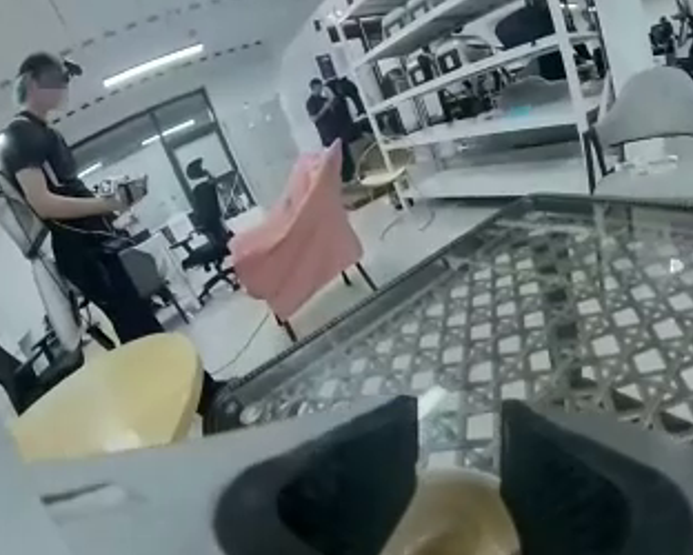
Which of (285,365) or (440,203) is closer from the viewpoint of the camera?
(285,365)

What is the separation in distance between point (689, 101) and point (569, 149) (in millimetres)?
1412

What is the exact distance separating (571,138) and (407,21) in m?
1.555

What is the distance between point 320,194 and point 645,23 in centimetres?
198.6

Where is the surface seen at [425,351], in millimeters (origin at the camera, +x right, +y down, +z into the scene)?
(76, 76, 332)

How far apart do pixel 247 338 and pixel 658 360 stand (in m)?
2.279

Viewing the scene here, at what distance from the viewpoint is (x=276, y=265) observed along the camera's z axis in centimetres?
144.9

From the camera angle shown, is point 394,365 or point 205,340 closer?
point 394,365

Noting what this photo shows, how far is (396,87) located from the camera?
2.468 meters

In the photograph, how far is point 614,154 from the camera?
59.96 inches

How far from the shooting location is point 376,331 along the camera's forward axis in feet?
1.303

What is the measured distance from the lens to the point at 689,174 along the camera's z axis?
24.72 inches

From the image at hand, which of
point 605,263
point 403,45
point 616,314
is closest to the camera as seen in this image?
point 616,314

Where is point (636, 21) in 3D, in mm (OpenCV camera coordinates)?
(1457, -1402, 1017)

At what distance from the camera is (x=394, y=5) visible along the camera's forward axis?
232.0 cm

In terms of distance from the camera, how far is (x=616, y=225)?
1.025 ft

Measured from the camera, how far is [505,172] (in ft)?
7.142

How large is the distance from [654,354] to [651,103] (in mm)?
1175

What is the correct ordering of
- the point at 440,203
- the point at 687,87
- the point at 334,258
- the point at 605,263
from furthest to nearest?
the point at 440,203, the point at 334,258, the point at 687,87, the point at 605,263

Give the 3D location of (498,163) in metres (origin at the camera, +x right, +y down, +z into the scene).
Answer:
(1.202, -0.936, 2.415)

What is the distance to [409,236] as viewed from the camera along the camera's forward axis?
2491 millimetres

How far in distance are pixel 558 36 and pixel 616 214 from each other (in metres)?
1.395

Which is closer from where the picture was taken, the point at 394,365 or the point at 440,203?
the point at 394,365
